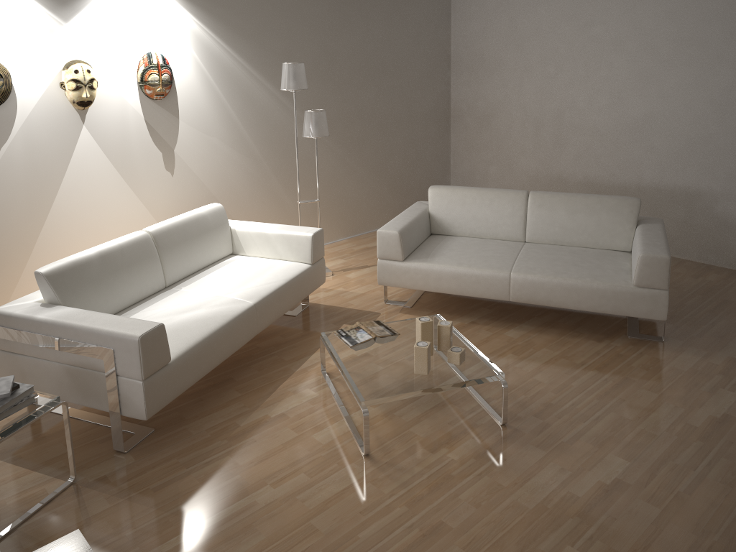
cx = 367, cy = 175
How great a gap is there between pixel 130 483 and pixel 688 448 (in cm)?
238

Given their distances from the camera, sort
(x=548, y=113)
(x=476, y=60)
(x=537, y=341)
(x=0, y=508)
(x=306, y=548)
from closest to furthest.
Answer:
(x=306, y=548)
(x=0, y=508)
(x=537, y=341)
(x=548, y=113)
(x=476, y=60)

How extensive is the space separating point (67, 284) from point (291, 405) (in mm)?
1252

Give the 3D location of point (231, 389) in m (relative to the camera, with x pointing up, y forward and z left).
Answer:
(-1.13, 3.31, 0.72)

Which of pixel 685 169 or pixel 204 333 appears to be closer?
pixel 204 333

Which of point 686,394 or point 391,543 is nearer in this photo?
point 391,543

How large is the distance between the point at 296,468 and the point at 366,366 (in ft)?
1.83

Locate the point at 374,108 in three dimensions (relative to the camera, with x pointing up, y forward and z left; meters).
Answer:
(0.63, 6.00, -0.06)

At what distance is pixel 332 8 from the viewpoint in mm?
5506

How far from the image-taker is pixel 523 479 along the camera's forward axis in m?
2.57

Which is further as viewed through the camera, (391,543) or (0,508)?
(0,508)

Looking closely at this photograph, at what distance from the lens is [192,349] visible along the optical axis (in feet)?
9.75

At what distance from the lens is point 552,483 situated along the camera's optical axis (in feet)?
8.34

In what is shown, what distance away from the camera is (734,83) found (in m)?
4.73

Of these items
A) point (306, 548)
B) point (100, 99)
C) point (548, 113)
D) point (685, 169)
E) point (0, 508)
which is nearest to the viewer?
point (306, 548)

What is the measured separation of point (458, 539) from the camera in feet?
7.41

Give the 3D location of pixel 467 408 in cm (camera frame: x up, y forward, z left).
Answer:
(-114, 309, -49)

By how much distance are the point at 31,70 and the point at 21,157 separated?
55 cm

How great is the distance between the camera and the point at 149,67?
4.40 m

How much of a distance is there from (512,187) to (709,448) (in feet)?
12.3

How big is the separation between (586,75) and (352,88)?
6.85ft

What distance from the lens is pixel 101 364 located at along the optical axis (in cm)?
274

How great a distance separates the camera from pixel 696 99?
4.94m
